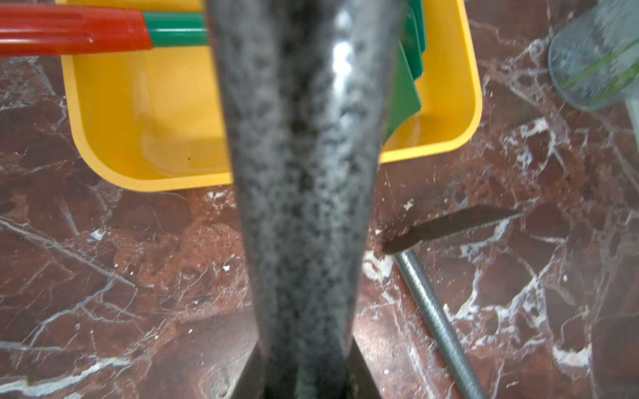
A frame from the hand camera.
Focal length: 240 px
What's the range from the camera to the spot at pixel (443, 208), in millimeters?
About 313mm.

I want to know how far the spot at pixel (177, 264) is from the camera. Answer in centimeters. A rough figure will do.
About 23cm.

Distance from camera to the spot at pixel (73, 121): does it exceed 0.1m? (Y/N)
Y.

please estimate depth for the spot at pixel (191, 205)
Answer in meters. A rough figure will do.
About 0.24m.

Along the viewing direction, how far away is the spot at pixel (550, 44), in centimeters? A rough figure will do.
About 39cm.

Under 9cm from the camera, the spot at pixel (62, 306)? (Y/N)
N.

